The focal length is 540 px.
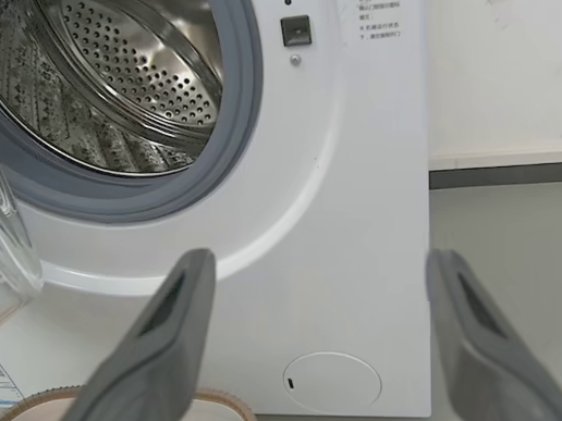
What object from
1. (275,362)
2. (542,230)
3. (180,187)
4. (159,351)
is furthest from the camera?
(542,230)

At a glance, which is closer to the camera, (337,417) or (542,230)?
(337,417)

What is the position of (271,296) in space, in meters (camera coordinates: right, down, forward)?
(-0.011, 0.089, 0.553)

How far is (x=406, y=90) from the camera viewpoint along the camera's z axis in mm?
415

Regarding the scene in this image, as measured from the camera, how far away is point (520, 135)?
1022mm

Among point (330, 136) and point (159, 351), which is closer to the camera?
point (159, 351)

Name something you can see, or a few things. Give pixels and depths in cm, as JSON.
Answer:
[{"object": "steel drum", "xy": [97, 34], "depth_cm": 86.3}]

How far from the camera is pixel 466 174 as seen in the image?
1.079 meters

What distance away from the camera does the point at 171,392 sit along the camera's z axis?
8.7 centimetres

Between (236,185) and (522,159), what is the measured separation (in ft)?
2.428

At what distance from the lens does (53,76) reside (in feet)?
2.824

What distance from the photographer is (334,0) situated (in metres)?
0.398

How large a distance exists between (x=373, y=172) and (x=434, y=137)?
0.650m

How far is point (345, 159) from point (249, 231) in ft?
0.429

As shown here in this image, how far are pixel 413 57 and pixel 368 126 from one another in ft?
0.212

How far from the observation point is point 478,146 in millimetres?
1049

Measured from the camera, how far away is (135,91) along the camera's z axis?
0.901 meters

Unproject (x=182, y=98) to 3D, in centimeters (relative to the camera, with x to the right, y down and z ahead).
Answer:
(-16.0, -18.0, 88.9)
